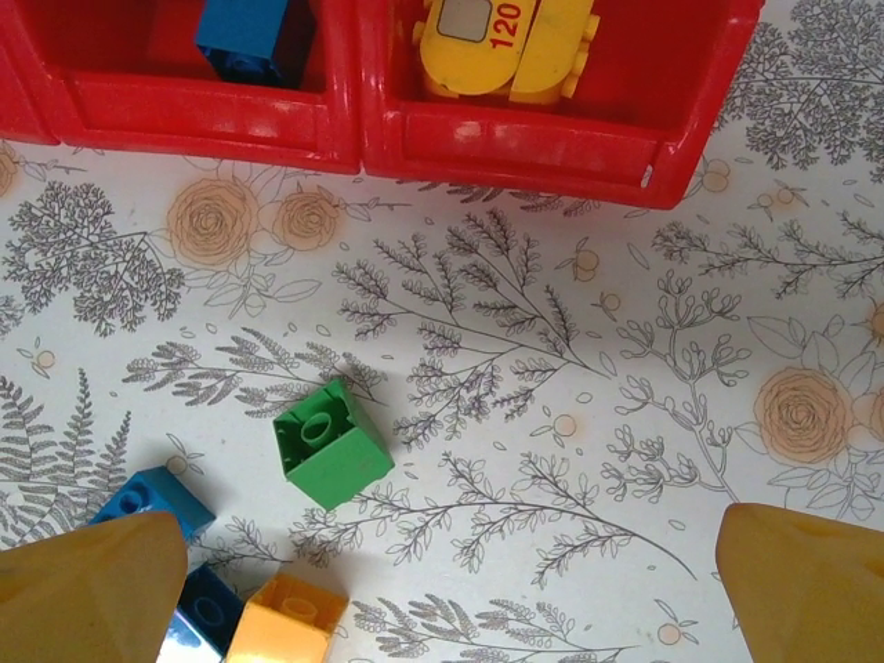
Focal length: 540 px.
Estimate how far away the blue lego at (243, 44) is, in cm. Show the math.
Physical size ≈ 4.8 cm
Edge pixels: (196, 44), (311, 44)
Size in pixels = 311 - 196 = 115 px
Distance from the camera = focal length × physical size / size in pixels = 540 × 4.8 / 115 = 22.5 cm
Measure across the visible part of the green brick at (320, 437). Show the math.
Physical size ≈ 4.2 cm
Edge pixels: (298, 403), (357, 491)
Size in pixels = √((357 - 298)² + (491 - 403)²) = 106 px
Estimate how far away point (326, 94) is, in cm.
18.6
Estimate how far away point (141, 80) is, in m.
0.193
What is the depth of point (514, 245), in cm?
22.9
